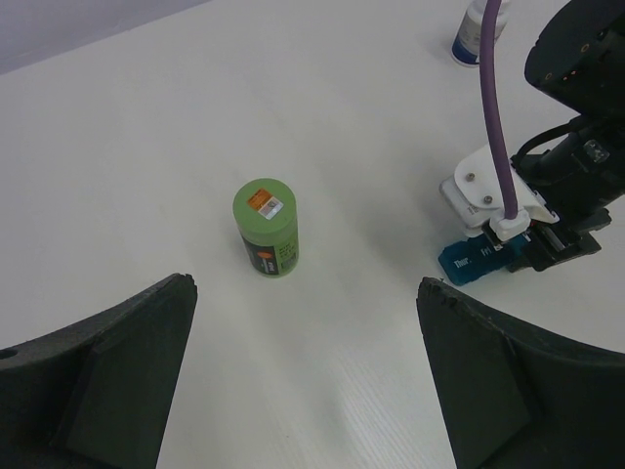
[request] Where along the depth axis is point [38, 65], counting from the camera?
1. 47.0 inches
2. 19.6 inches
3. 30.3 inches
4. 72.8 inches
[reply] 2
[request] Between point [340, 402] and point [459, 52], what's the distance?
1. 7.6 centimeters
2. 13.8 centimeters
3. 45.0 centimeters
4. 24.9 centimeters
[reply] 3
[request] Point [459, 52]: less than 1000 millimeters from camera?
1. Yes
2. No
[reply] 1
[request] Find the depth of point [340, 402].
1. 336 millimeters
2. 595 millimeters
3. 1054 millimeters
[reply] 1
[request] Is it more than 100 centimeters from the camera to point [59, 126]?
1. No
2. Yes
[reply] 1
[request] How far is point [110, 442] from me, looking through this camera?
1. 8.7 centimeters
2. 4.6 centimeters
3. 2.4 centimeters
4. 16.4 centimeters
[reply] 1
